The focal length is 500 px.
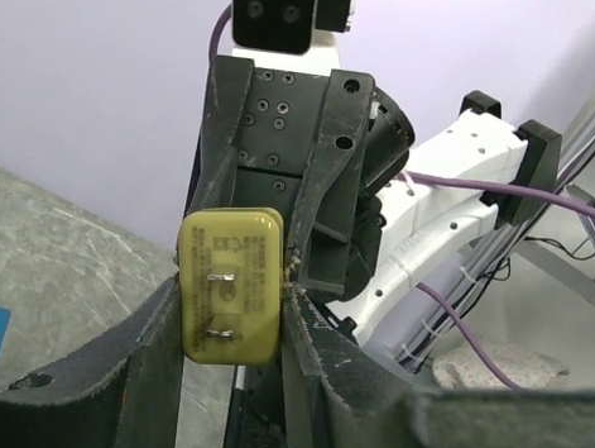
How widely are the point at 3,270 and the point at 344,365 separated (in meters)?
0.545

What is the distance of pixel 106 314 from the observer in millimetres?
549

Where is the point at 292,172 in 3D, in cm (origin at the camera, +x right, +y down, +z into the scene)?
(-0.3, -2.4, 23.1)

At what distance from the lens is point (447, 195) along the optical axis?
1.455 feet

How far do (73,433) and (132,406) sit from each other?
2.5cm

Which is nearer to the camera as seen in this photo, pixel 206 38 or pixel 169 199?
pixel 206 38

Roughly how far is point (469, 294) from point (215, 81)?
65.4 centimetres

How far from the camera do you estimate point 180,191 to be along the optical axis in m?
0.741

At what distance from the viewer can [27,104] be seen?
2.267 feet

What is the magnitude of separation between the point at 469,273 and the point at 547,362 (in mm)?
217

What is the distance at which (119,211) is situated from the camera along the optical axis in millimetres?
750

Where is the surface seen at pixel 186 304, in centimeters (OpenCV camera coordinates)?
(-2.9, 2.1, 12.8)

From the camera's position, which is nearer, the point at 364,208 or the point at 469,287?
the point at 364,208

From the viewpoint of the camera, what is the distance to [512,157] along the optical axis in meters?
0.452

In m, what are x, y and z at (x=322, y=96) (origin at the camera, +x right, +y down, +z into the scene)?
(0.012, -0.060, 0.237)

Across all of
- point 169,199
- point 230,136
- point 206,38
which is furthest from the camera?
point 169,199

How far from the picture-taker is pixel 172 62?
0.680 metres

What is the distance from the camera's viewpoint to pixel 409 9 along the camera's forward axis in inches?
26.28

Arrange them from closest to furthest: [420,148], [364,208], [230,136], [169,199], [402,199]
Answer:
[230,136] → [364,208] → [402,199] → [420,148] → [169,199]

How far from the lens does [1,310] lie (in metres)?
0.354

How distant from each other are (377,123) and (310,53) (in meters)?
0.073

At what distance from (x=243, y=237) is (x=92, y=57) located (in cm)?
65.4
